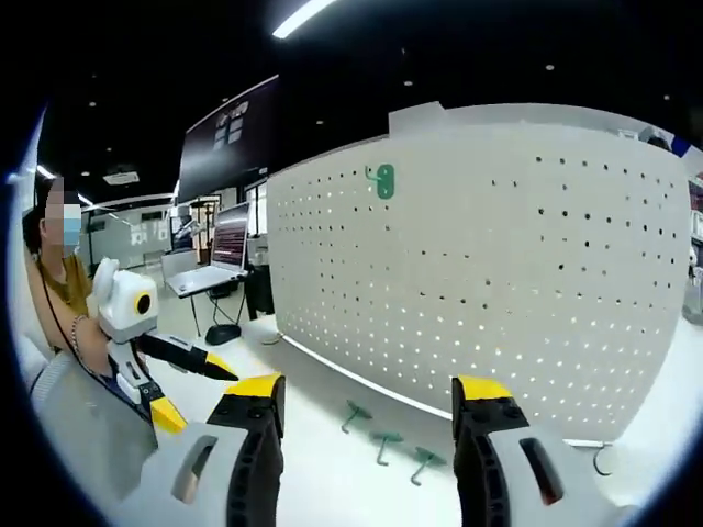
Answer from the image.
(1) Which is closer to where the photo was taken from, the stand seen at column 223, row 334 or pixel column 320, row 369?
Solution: Going with pixel column 320, row 369.
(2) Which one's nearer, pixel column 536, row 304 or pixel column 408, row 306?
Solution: Pixel column 536, row 304 is closer to the camera.
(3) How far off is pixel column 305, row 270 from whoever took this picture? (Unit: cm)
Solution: Somewhere near 41.1 centimeters.
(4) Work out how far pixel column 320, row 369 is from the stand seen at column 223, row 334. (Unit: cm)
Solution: Looks like 27.6 centimeters.
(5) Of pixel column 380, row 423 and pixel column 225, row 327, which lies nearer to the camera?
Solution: That would be pixel column 380, row 423.
